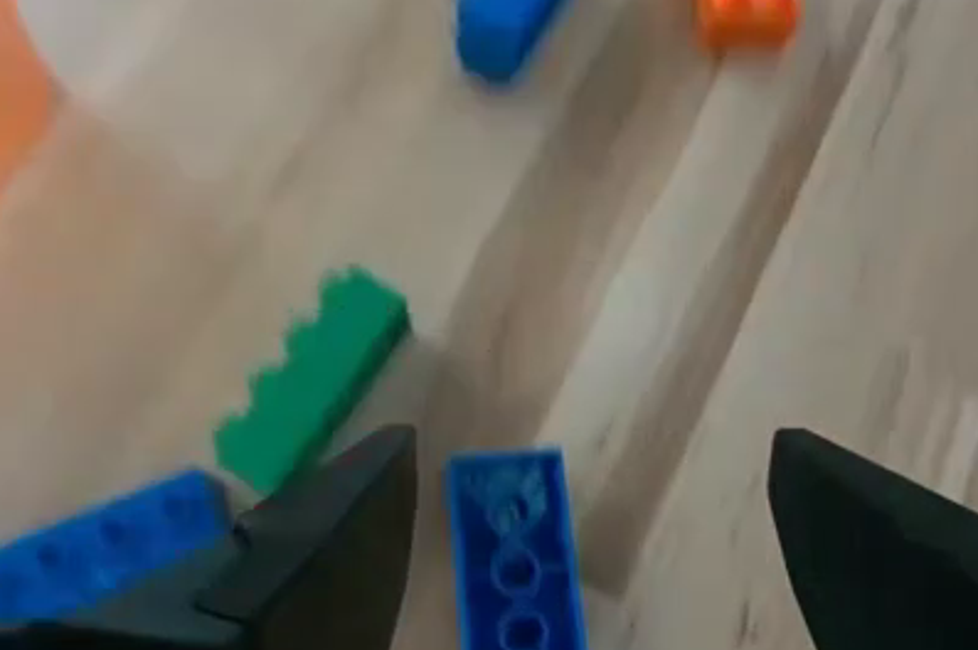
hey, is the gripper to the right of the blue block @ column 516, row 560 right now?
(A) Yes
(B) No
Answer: A
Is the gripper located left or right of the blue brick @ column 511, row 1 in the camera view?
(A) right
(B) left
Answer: A
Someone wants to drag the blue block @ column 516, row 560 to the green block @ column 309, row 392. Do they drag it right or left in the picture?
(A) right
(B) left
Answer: B
